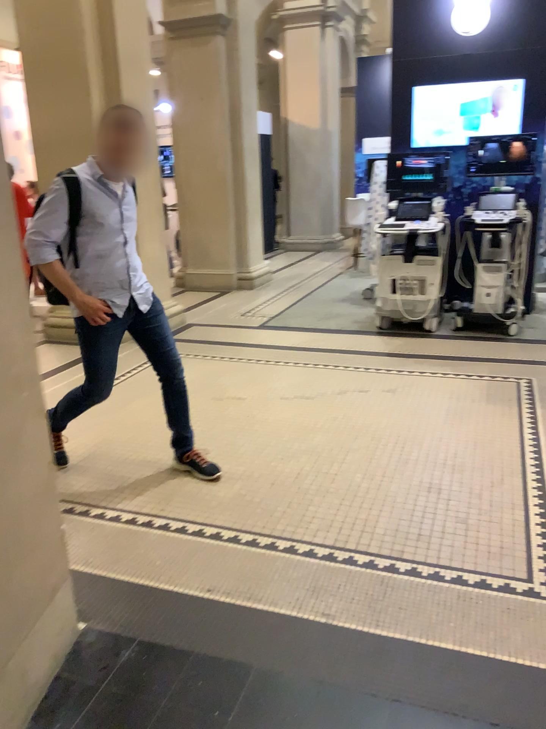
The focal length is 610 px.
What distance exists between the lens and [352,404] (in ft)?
12.8

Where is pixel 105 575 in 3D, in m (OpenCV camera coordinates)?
(-0.62, 0.81, 2.25)

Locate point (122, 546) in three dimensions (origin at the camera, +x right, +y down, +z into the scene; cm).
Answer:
(-60, 76, 244)

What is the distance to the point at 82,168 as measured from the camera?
259 cm

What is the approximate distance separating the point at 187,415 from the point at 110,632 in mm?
1849

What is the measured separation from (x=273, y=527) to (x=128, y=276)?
1.29 metres

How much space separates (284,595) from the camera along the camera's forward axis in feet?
6.95

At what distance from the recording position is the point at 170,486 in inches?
113

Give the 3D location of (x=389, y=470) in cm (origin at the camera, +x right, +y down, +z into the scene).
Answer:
(58, 55, 298)

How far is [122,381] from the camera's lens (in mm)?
4461

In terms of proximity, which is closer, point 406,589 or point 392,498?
point 406,589

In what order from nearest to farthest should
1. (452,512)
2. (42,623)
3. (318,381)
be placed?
(42,623)
(452,512)
(318,381)

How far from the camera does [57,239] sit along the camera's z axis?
256 cm

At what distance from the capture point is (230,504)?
2.71 metres

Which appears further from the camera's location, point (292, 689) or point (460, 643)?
point (460, 643)

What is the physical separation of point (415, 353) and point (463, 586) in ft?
9.27

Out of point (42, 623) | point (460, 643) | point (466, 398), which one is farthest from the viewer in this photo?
point (466, 398)

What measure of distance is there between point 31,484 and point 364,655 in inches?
43.2

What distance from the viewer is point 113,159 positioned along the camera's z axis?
258 cm

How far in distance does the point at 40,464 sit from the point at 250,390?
2.55 metres

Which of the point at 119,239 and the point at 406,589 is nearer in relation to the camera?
the point at 406,589

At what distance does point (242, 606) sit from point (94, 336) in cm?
133

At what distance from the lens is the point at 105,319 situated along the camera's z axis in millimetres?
2697
